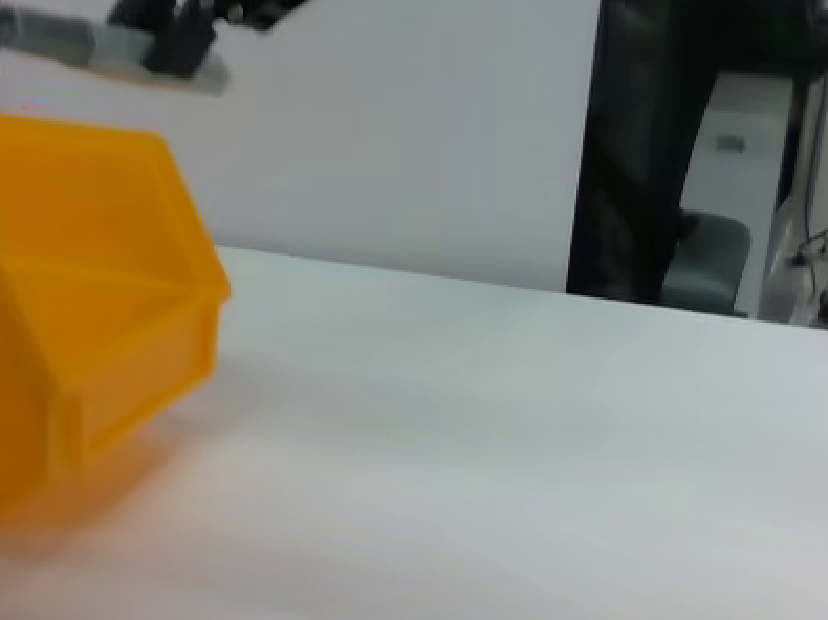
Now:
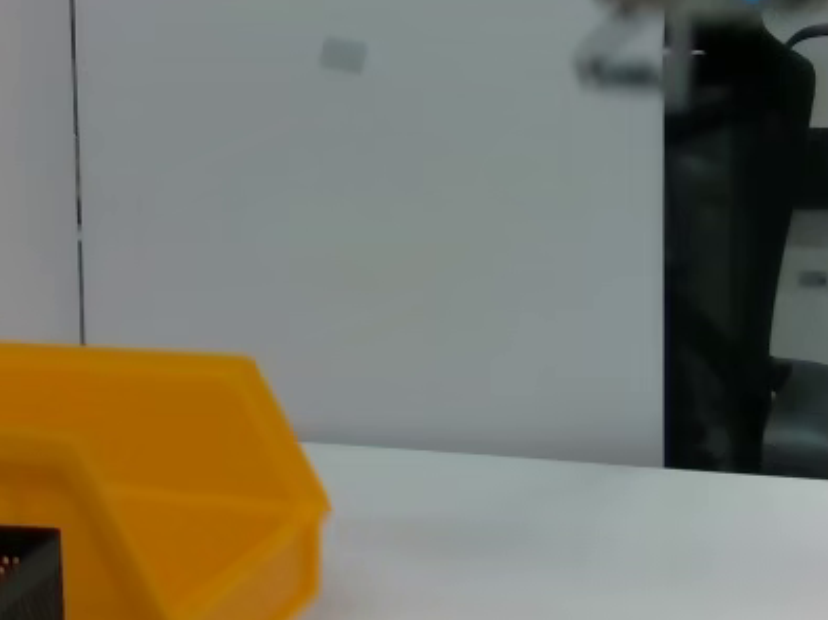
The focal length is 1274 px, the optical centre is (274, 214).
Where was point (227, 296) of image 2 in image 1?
[147, 92]
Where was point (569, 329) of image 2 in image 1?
[489, 152]
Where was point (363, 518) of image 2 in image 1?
[266, 317]
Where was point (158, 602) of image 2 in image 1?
[45, 358]
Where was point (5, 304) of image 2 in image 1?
out of view
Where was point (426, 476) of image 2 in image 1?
[332, 284]
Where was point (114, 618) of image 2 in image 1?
out of view
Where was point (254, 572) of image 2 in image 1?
[148, 344]
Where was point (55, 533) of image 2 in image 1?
out of view
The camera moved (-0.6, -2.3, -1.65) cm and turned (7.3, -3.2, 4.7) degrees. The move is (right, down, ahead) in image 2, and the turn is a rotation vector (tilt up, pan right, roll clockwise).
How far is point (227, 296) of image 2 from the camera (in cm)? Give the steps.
Same point in image 1: (147, 92)
Lens distortion: small
With the camera's turn undone = (147, 92) rotated by (-7.3, 3.2, -4.7) degrees = (216, 263)
Parallax in y = 263 - 296 = -33 px
Pixels from centre = 263 - 214 = 49 px
Depth = (focal length × move down - pixels from centre × move ahead) / parallax = (1274 × (-2.3) - 49 × (-1.65)) / (-33) = (-2930.2 - (-80.85)) / (-33) = -2849.35 / (-33) = 86.3 cm
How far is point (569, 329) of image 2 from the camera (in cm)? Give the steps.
Same point in image 1: (489, 152)
Lens distortion: small
With the camera's turn undone = (489, 152) rotated by (-7.3, 3.2, -4.7) degrees = (564, 294)
Parallax in y = 294 - 329 = -35 px
Pixels from centre = 294 - 214 = 80 px
Depth = (focal length × move down - pixels from centre × move ahead) / parallax = (1274 × (-2.3) - 80 × (-1.65)) / (-35) = (-2930.2 - (-132)) / (-35) = -2798.2 / (-35) = 79.9 cm
